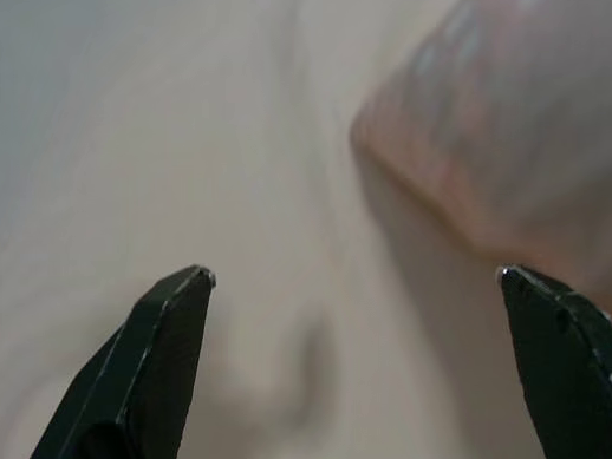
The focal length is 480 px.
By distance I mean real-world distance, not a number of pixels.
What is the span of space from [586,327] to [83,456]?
0.079 metres

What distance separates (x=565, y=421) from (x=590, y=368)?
1.3 cm

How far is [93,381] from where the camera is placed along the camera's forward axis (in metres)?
0.072

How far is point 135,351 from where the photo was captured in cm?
7.7

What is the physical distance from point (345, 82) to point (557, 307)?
0.677 feet

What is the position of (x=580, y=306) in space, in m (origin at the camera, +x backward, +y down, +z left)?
(-0.082, 0.013, -0.048)

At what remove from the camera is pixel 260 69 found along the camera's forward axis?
0.281 metres

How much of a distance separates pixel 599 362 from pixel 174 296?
0.234ft

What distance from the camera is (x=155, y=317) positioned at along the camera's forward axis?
82 mm

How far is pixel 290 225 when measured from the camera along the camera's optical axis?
0.792 feet

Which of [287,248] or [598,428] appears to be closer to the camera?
[598,428]

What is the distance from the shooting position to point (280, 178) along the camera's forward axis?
25.1 cm

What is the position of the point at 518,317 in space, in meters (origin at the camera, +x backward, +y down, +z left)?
(-0.100, 0.019, -0.045)

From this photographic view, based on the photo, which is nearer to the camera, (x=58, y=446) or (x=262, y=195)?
(x=58, y=446)

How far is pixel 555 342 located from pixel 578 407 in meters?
0.012

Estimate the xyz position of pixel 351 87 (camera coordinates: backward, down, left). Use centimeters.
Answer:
(-26.3, -7.7, -2.5)

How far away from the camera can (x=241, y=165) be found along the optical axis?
10.03 inches

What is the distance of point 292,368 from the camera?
218 mm

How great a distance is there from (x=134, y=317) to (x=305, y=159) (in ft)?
0.594

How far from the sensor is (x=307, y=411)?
0.690ft

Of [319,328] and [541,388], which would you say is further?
[319,328]
